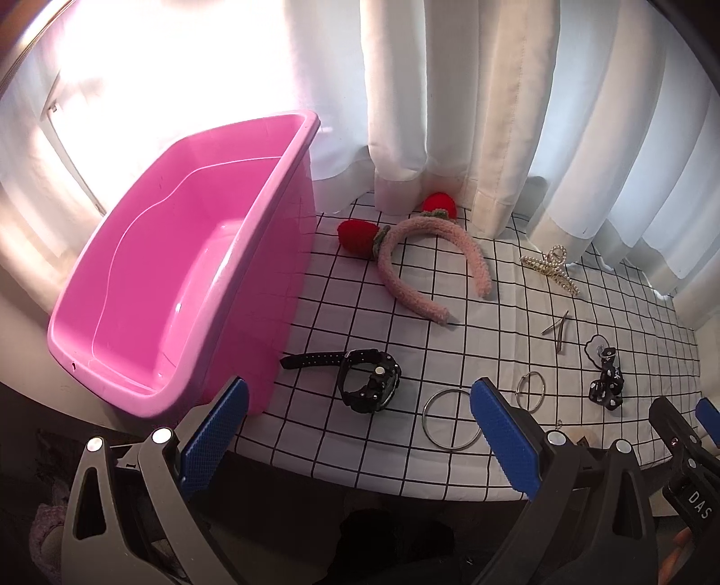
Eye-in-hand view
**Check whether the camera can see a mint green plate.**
No

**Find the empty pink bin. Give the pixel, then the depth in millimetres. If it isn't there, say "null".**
(149, 297), 308 mm

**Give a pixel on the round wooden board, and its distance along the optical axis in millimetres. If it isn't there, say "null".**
null

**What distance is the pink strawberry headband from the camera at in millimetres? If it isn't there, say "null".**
387

